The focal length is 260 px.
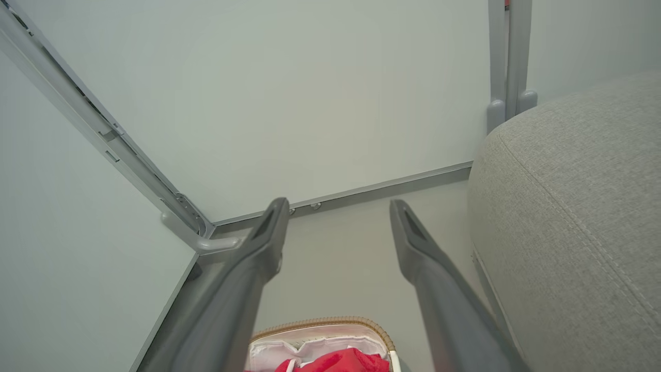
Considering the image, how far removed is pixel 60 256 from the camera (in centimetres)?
48.6

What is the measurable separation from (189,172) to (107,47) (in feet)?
1.204

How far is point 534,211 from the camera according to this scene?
259 mm

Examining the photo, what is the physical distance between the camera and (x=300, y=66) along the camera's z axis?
57.1 cm

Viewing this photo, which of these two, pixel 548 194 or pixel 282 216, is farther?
pixel 548 194

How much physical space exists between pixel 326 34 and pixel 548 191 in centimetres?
48.5

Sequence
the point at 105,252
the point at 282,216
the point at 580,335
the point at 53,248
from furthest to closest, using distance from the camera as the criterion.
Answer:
the point at 105,252
the point at 53,248
the point at 580,335
the point at 282,216

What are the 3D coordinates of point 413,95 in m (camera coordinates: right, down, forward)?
(0.194, -0.210, 0.592)

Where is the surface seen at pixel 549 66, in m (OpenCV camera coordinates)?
(0.474, -0.257, 0.529)

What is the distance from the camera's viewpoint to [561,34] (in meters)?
0.489

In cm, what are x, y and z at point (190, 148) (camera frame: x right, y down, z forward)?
(-40.6, -10.7, 72.6)

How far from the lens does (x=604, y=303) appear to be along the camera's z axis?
0.179 metres

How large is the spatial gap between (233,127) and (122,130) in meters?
0.329

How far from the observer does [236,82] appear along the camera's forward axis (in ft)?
1.975

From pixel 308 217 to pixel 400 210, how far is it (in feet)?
2.595

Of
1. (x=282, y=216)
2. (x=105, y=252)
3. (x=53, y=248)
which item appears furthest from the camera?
(x=105, y=252)

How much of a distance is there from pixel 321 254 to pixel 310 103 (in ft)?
1.365

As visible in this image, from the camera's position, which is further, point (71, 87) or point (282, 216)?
point (71, 87)

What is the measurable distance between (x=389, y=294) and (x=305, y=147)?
16.76 inches

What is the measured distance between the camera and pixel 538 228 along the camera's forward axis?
251 millimetres

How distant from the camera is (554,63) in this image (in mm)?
525

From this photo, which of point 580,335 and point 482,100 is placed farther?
point 482,100

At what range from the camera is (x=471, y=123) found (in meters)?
0.622
